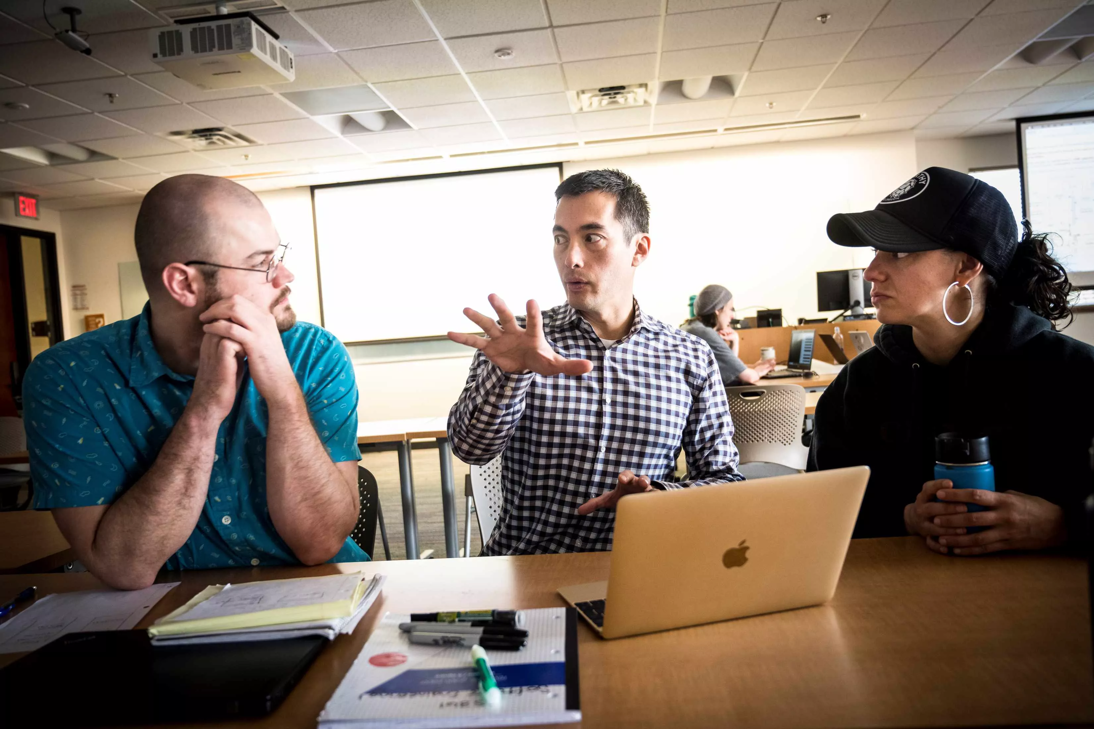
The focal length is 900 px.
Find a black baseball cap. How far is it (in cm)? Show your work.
Position in the image: (935, 220)
Opposite edges: (830, 218), (1016, 224)
Apparent span = √((1016 - 830)² + (224 - 218)²) = 186 px
Physical span ≈ 26.7 cm
Distance = focal length × physical span / apparent span = 900 × 26.7 / 186 = 129.2 cm
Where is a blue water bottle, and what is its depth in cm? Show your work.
Position in the image: (965, 465)
Opposite edges: (948, 433), (982, 528)
Apparent span = √((982 - 948)² + (528 - 433)²) = 101 px
Physical span ≈ 12.0 cm
Distance = focal length × physical span / apparent span = 900 × 12.0 / 101 = 106.9 cm
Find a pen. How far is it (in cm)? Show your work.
Position in the image: (463, 629)
Opposite edges: (399, 626), (527, 632)
Apparent span = √((527 - 399)² + (632 - 626)²) = 128 px
Physical span ≈ 12.8 cm
Distance = focal length × physical span / apparent span = 900 × 12.8 / 128 = 90.0 cm
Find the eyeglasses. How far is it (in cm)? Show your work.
Position in the image: (260, 270)
Opposite edges: (186, 265), (283, 260)
Apparent span = √((283 - 186)² + (265 - 260)²) = 97 px
Physical span ≈ 14.6 cm
Distance = focal length × physical span / apparent span = 900 × 14.6 / 97 = 135.5 cm
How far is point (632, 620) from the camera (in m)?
0.898
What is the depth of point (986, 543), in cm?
105.3
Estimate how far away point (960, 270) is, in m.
1.314
